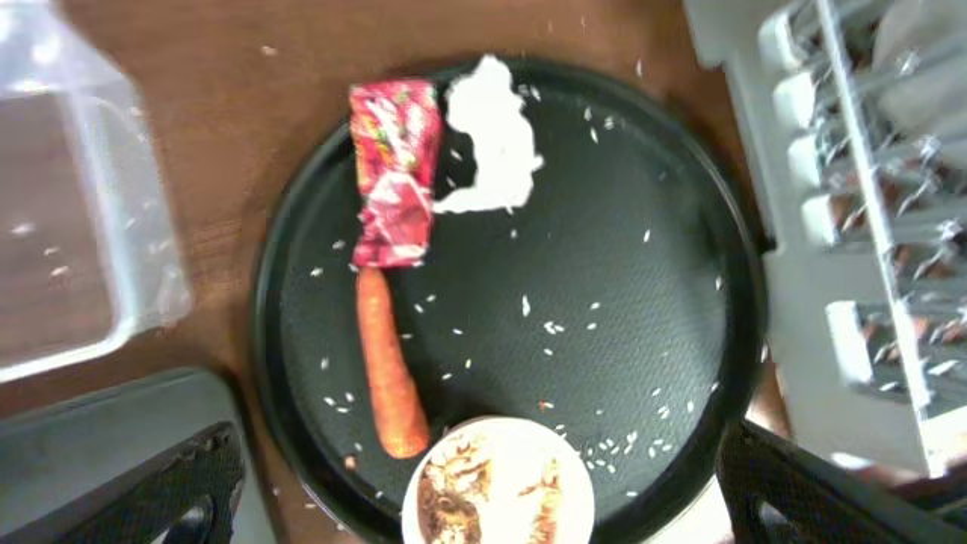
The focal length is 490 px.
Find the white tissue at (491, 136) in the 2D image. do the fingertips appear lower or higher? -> In the 2D image, the fingertips appear lower than the white tissue at (491, 136).
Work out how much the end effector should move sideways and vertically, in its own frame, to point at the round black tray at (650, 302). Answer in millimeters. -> The gripper should go 125 mm right and 110 mm down.
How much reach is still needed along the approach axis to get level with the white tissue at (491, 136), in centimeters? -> Looks like 26.3 cm.
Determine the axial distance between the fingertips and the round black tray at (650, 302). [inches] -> It's 9.9 in.
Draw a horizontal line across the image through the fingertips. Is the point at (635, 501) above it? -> No.
